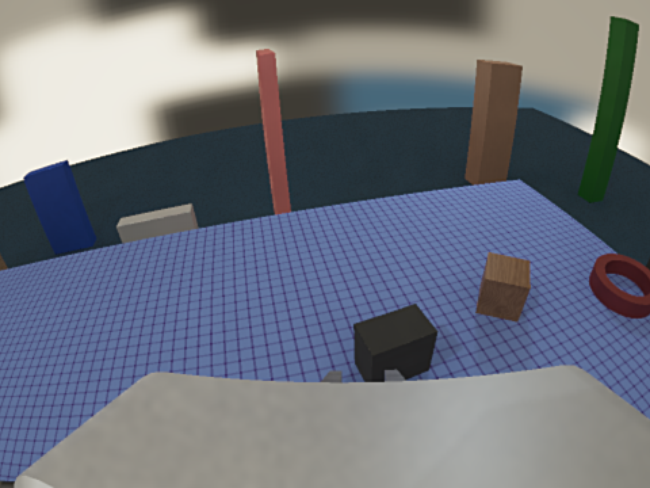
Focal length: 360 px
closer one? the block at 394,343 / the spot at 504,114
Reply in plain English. The closer one is the block at 394,343.
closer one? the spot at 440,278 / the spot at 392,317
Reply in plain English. The closer one is the spot at 392,317.
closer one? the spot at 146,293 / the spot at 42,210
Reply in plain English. The closer one is the spot at 146,293.
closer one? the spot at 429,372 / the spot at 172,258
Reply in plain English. The closer one is the spot at 429,372.
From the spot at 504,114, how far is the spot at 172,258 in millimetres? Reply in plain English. I'd say 2575 mm.
